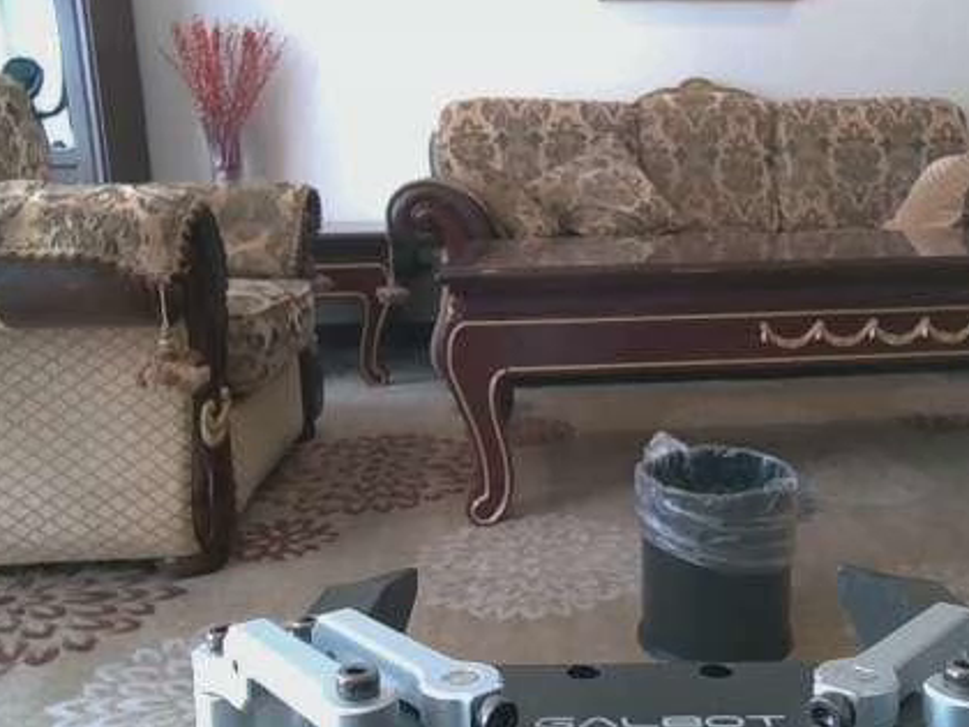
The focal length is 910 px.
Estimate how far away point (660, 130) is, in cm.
344.1
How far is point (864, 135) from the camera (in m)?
3.458
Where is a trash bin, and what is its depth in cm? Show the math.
Pixel: (714, 504)
Edge pixels: (642, 548), (792, 548)
Apparent size = 792 - 642 = 150 px
Physical size ≈ 20.6 cm
Depth = focal length × physical size / apparent size = 910 × 20.6 / 150 = 125.0 cm
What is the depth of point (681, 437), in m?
2.355
